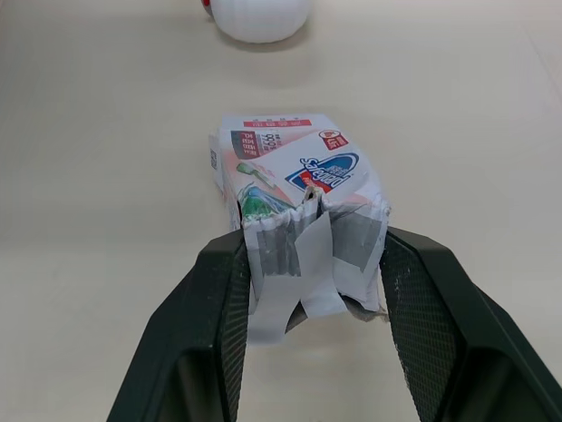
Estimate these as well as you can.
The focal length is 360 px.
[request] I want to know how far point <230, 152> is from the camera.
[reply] 12.7 centimetres
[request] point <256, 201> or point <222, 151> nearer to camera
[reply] point <256, 201>
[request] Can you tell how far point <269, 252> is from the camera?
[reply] 8.8 centimetres
